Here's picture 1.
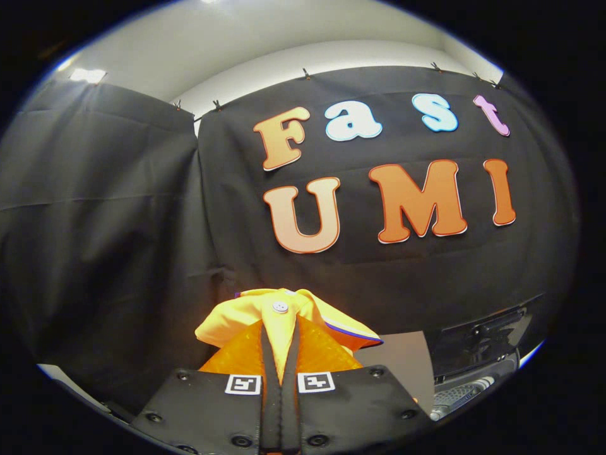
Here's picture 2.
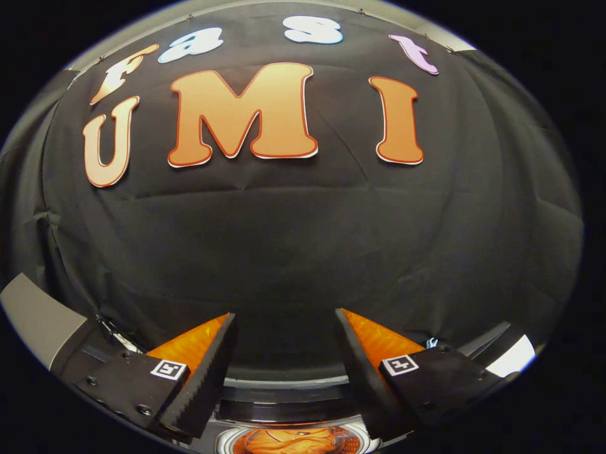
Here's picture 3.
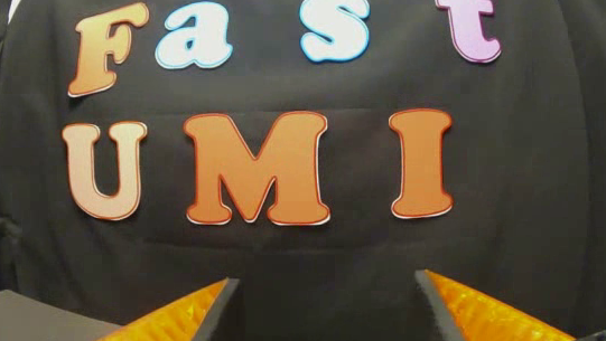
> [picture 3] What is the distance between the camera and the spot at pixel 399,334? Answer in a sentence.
The distance between the lens and the spot at pixel 399,334 is 87.2 centimetres.
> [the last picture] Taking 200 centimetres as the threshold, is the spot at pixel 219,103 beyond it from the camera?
nope
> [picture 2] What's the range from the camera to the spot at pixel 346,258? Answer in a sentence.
Along the camera's viewing axis, the spot at pixel 346,258 is 55.3 centimetres out.
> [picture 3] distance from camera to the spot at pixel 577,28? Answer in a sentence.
The spot at pixel 577,28 sits 83.0 centimetres from the camera.
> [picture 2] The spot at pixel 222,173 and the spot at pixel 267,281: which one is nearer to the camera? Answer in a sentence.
For the spot at pixel 222,173 versus the spot at pixel 267,281, closer to the camera is the spot at pixel 222,173.
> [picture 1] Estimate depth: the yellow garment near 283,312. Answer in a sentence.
The yellow garment near 283,312 has a depth from the camera of 13.0 centimetres.
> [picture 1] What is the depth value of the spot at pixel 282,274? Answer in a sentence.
The distance from the camera to the spot at pixel 282,274 is 87.8 centimetres.
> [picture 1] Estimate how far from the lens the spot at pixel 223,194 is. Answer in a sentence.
The spot at pixel 223,194 has a depth from the camera of 87.6 centimetres.
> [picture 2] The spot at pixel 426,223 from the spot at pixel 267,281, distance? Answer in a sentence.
The Euclidean distance from the spot at pixel 426,223 to the spot at pixel 267,281 measures 51.5 centimetres.
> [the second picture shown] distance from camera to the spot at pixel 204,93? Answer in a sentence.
From the lens, the spot at pixel 204,93 is about 36.0 centimetres away.
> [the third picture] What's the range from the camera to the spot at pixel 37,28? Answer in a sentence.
The spot at pixel 37,28 has a depth from the camera of 92.0 centimetres.
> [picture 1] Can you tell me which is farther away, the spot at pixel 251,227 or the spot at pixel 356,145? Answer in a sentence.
Measured from the camera, the farther of the spot at pixel 251,227 and the spot at pixel 356,145 is the spot at pixel 251,227.
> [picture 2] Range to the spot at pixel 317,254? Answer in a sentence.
Along the camera's viewing axis, the spot at pixel 317,254 is 54.1 centimetres out.
